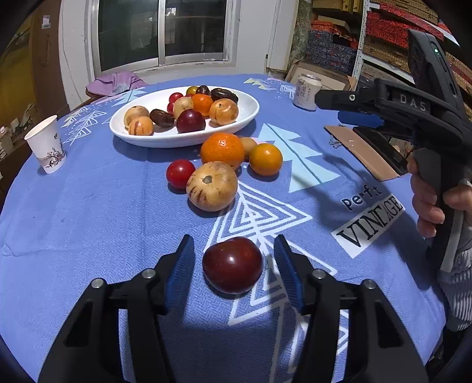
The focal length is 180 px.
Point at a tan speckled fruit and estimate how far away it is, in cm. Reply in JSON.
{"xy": [212, 186], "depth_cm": 15.0}
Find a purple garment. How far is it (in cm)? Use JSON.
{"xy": [114, 84], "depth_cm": 75.4}
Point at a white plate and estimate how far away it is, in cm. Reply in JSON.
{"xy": [158, 100], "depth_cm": 32.8}
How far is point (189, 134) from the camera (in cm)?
19.0
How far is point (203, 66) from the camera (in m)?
1.15
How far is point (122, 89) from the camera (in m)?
0.78
